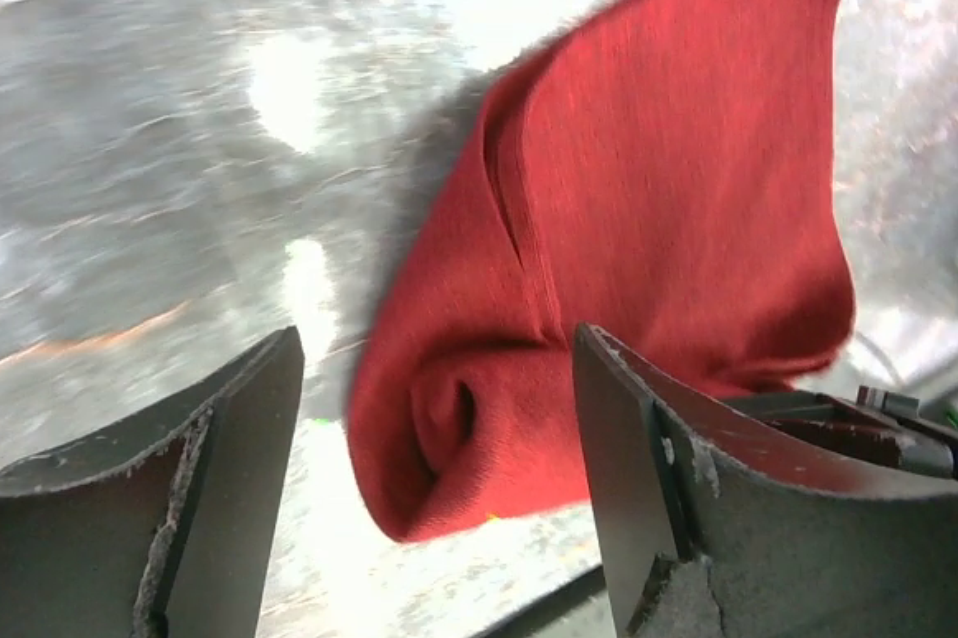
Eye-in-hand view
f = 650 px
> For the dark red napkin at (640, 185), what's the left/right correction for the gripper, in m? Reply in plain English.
Seen from the wrist camera, the dark red napkin at (640, 185) is offset from the fingertips by 0.072m right.
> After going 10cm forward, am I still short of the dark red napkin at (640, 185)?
no
